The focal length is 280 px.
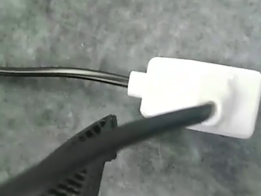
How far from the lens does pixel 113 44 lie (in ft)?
0.47

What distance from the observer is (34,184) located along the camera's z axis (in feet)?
0.29

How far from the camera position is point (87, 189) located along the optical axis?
93mm

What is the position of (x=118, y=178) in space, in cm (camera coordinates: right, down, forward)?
(-0.6, 3.9, 14.2)

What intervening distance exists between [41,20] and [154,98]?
0.233ft

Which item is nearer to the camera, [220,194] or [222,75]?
[222,75]

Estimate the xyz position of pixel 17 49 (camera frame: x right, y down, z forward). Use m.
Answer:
(-0.056, -0.025, 0.144)

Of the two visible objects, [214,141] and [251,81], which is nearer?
[251,81]

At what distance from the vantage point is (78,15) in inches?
5.62

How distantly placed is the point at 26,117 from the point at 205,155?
0.09 meters

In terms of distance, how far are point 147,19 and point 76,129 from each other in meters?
0.07

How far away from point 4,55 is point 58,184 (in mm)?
82

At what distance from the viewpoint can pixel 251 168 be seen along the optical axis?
13.9cm

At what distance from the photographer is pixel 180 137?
0.14m

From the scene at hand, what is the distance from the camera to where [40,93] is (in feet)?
0.47

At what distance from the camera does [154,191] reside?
0.14 m

